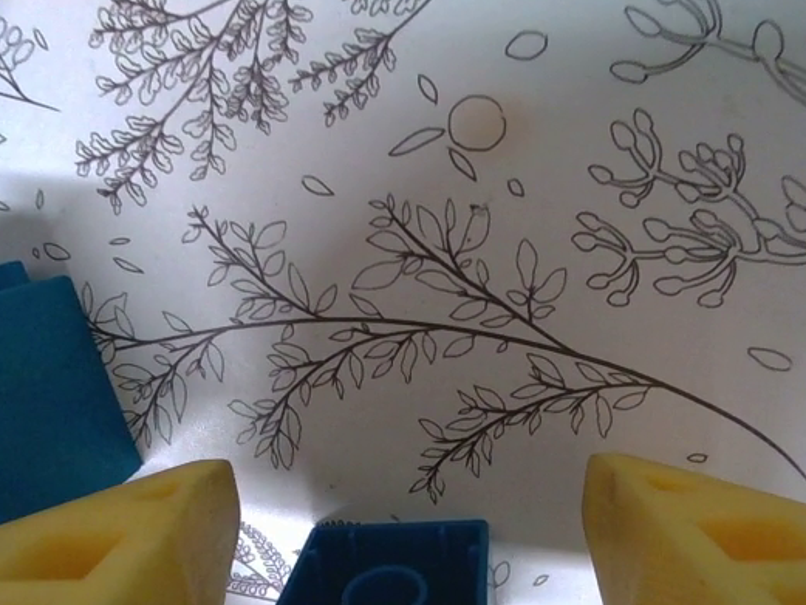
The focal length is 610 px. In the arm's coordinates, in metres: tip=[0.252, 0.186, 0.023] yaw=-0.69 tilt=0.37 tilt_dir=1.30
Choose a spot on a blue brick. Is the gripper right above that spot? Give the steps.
Blue brick: pixel (387, 588)
Spot straight below the gripper: (420, 454)
Offset right in the image ≈ -0.004 m
Offset up in the image ≈ -0.017 m
Image right, in the arm's axes = (cos(yaw), sin(yaw)) = (cos(-0.69), sin(-0.69)) = (0.771, -0.637)
Image up, in the arm's axes = (-sin(yaw), cos(yaw)) = (0.637, 0.771)
Move = offset right · image right + offset up · image up = -0.004 · (0.771, -0.637) + (-0.017) · (0.637, 0.771) = (-0.014, -0.011) m
Target = tip + move = (0.252, 0.186) + (-0.014, -0.011) = (0.238, 0.175) m
Length of the move = √((-0.014)² + (-0.011)²) = 0.018 m
Lined up (within 0.02 m)? 0.018 < 0.02, so yes
